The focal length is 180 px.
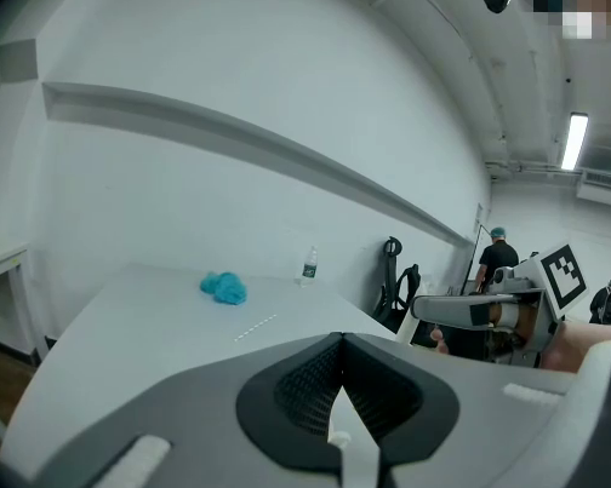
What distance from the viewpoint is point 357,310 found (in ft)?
2.560

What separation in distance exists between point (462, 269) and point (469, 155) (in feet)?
7.125

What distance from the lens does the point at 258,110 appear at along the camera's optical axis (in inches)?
30.63

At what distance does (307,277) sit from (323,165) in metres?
0.713

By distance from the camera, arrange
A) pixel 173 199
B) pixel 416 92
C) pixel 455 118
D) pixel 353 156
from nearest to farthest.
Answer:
pixel 173 199
pixel 353 156
pixel 416 92
pixel 455 118

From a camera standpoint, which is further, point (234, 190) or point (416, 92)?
point (416, 92)

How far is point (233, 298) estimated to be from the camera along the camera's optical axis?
637 mm

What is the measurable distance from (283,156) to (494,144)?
10.809 ft

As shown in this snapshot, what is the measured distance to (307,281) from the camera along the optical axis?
37.59 inches

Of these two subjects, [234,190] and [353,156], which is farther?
[353,156]

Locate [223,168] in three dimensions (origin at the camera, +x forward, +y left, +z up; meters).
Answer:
(0.901, 0.430, 0.385)

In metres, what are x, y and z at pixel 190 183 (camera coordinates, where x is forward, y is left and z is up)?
(0.851, 0.579, 0.300)

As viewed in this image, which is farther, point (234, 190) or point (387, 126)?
point (387, 126)

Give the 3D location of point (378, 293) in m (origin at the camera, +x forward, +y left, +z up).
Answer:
(1.683, -0.721, -0.501)

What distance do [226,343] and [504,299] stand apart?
1.799ft

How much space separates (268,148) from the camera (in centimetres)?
96.7

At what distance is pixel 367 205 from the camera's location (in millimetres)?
1365

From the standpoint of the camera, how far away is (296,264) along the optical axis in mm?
1210

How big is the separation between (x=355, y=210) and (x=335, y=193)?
0.744 ft

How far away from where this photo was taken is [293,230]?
3.779ft

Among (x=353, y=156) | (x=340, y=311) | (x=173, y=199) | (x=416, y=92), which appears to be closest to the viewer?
(x=340, y=311)

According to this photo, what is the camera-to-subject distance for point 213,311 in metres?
0.559

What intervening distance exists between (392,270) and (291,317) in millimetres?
1075
